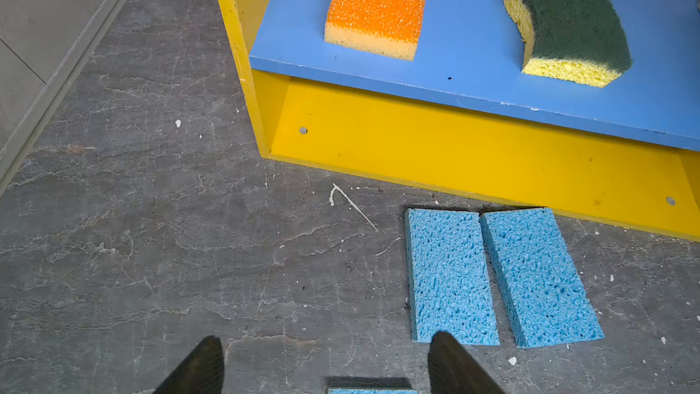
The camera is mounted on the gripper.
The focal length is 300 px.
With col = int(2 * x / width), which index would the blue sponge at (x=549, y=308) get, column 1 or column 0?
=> column 1
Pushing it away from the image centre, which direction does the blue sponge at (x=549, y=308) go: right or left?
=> right
